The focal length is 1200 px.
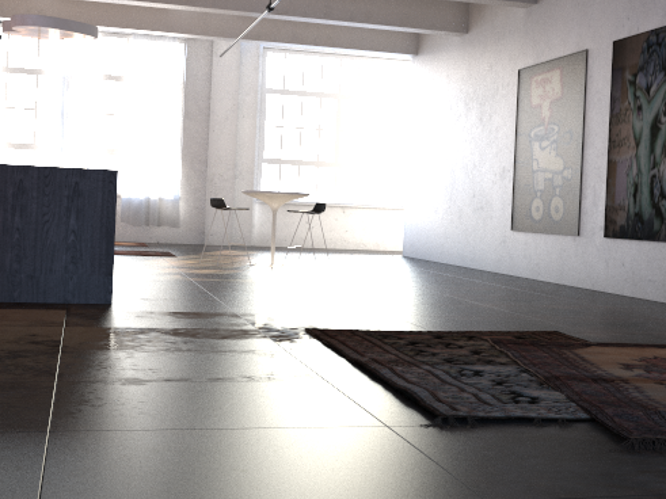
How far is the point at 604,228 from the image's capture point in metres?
12.6

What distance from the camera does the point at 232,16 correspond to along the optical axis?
20.0m

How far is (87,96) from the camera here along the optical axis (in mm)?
22262

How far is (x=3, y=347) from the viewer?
6160 mm

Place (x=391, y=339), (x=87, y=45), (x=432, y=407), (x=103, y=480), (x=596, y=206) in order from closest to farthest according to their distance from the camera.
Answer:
(x=103, y=480)
(x=432, y=407)
(x=391, y=339)
(x=596, y=206)
(x=87, y=45)

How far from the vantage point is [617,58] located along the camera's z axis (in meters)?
12.5

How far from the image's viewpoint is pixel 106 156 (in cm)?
2247

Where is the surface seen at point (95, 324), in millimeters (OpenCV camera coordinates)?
(-1388, 444, 7417)

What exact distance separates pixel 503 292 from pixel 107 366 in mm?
6905

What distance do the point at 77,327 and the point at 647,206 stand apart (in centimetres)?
640

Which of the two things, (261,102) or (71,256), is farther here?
(261,102)

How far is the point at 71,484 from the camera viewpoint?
3264mm

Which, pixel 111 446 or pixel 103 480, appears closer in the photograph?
pixel 103 480

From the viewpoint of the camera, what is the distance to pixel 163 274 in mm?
12780

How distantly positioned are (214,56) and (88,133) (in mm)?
2635

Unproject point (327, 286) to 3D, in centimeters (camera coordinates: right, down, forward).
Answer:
(-4, 36, 1177)

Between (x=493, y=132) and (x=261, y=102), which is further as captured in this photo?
(x=261, y=102)

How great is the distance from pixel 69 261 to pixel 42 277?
0.21m

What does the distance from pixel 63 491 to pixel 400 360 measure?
9.67 ft

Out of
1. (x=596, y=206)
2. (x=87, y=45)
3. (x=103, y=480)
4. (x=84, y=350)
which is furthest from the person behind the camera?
(x=87, y=45)

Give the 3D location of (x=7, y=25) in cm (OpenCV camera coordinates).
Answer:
(-375, -262, 1463)

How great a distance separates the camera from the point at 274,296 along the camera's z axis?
10.3 meters

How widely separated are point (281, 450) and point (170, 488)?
23.0 inches
